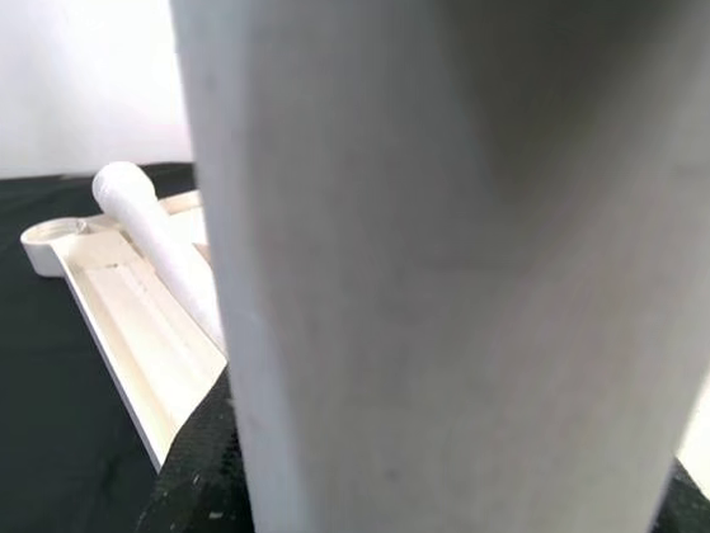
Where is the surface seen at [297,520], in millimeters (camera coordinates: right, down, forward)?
(-7, 33, 66)

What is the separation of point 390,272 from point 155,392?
0.28 metres

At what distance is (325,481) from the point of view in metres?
0.06

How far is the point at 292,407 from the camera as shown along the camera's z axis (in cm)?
6.1

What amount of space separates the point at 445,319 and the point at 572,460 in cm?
2.5

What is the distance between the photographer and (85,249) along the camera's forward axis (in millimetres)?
426

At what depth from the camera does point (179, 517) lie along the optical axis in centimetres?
6.2

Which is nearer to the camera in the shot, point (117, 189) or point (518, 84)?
point (518, 84)

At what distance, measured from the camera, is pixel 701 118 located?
0.04m

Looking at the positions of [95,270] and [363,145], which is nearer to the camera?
[363,145]

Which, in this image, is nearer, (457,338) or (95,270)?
(457,338)

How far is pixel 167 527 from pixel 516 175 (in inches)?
2.19

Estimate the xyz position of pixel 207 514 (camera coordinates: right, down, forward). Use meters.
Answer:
(-0.018, 0.030, 0.063)

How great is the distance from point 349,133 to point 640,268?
31 millimetres

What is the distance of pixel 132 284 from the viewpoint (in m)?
0.40

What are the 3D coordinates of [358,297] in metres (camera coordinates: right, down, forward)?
(0.000, 0.003, 0.053)

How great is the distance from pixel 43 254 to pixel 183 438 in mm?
429

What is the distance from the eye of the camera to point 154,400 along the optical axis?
0.957ft

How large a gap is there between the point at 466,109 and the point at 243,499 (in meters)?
0.06

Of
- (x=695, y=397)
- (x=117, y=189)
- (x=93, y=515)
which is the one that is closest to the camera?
(x=695, y=397)

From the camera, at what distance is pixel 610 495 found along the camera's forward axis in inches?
2.51

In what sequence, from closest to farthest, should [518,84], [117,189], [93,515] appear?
[518,84] < [93,515] < [117,189]

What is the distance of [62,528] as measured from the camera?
250 mm
